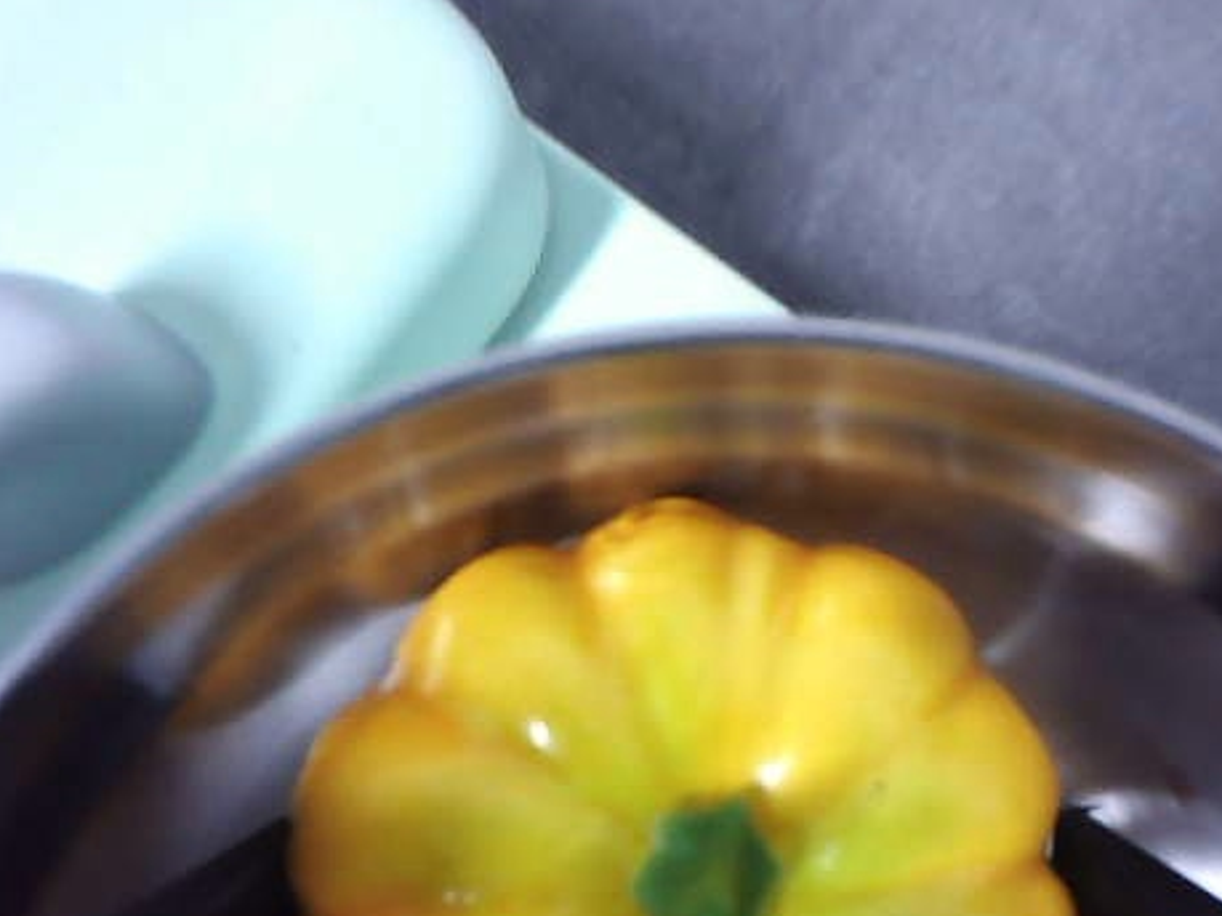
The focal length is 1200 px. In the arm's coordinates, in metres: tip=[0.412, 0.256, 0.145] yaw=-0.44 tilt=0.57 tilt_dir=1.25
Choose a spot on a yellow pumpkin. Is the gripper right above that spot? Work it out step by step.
Yellow pumpkin: at (682, 706)
Going straight down, the gripper lands at: (685, 857)
Gap right in the picture ≈ 0.001 m
Gap up in the picture ≈ 0.014 m
Picture right, in the arm's axes = (cos(yaw), sin(yaw)) = (cos(-0.44), sin(-0.44)) = (0.905, -0.426)
Picture up, in the arm's axes = (-sin(yaw), cos(yaw)) = (0.426, 0.905)
Move = gap right × picture right + gap up × picture up = 0.001 × (0.905, -0.426) + 0.014 × (0.426, 0.905) = (0.007, 0.012) m
New position = tip + move = (0.412, 0.256) + (0.007, 0.012) = (0.419, 0.268) m
Distance to move = √(0.007² + 0.012²) = 0.014 m
Lined up (within 0.02 m)? 0.014 < 0.02, so yes
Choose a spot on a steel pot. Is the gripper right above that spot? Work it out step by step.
Steel pot: at (869, 443)
Going straight down, the gripper lands at: (685, 857)
Gap right in the picture ≈ 0.018 m
Gap up in the picture ≈ 0.039 m
Picture right, in the arm's axes = (cos(yaw), sin(yaw)) = (cos(-0.44), sin(-0.44)) = (0.905, -0.426)
Picture up, in the arm's axes = (-sin(yaw), cos(yaw)) = (0.426, 0.905)
Move = gap right × picture right + gap up × picture up = 0.018 × (0.905, -0.426) + 0.039 × (0.426, 0.905) = (0.033, 0.028) m
New position = tip + move = (0.412, 0.256) + (0.033, 0.028) = (0.445, 0.284) m
Distance to move = √(0.033² + 0.028²) = 0.043 m
Lined up (within 0.02 m)? 0.043 ≥ 0.02, so no
